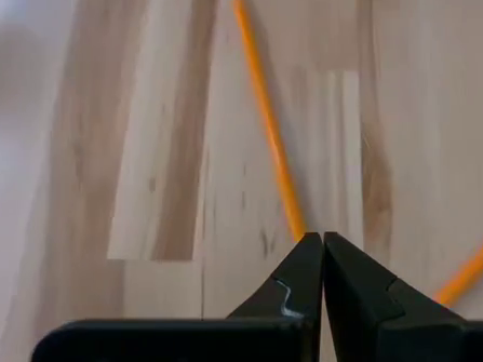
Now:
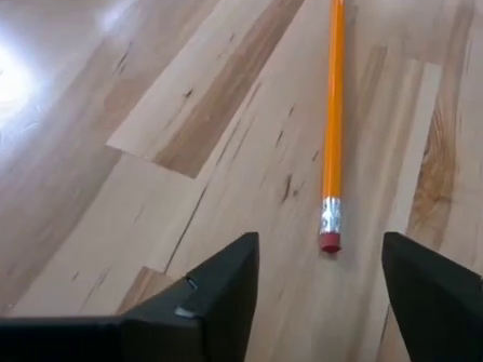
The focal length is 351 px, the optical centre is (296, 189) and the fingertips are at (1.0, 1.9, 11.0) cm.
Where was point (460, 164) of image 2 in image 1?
[391, 168]
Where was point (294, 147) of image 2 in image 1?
[257, 203]
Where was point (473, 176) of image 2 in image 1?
[403, 177]
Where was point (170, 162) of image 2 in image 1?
[165, 253]
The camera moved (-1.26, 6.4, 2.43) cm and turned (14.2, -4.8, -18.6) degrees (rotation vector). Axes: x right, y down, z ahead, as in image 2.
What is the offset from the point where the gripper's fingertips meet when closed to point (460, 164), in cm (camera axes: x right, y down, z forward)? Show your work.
Match in image 1: (391, 168)
Lens distortion: small
Corrected for the turn = (391, 168) rotated by (-14.2, 4.8, 18.6) degrees = (413, 293)
Shift in y = 293 - 164 = 129 px
Pixels from centre = 293 - 189 = 104 px
Depth = (focal length * move down - pixels from centre * move ahead) / shift = (351 * 6.4 - 104 * 2.43) / 129 = (2246.4 - 252.72) / 129 = 1993.68 / 129 = 15.5 cm
Right of the camera = (x - centre x) * depth / focal length = (460 - 296) * 15.5 / 351 = 7.2 cm
Down from the camera = (y - centre y) * depth / focal length = (164 - 189) * 15.5 / 351 = -1.1 cm
Offset = (right, down, depth) - fingertips = (7.2, -1.1, 15.5) - (1.0, 1.9, 11.0) = (6.2, -3.0, 4.5) cm
Between the fingers? no
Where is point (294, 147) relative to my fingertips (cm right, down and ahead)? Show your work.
Match in image 1: (257, 203)
Lens distortion: small
Corrected for the turn = (257, 203) rotated by (-14.2, 4.8, 18.6) degrees = (268, 282)
Shift in y = 282 - 147 = 135 px
Pixels from centre = 282 - 189 = 93 px
Depth = (focal length * move down - pixels from centre * move ahead) / shift = (351 * 6.4 - 93 * 2.43) / 135 = (2246.4 - 225.99) / 135 = 2020.41 / 135 = 15.0 cm
Right of the camera = (x - centre x) * depth / focal length = (294 - 296) * 15.0 / 351 = -0.1 cm
Down from the camera = (y - centre y) * depth / focal length = (147 - 189) * 15.0 / 351 = -1.8 cm
Offset = (right, down, depth) - fingertips = (-0.1, -1.8, 15.0) - (1.0, 1.9, 11.0) = (-1.1, -3.7, 4.0) cm
Between the fingers? no
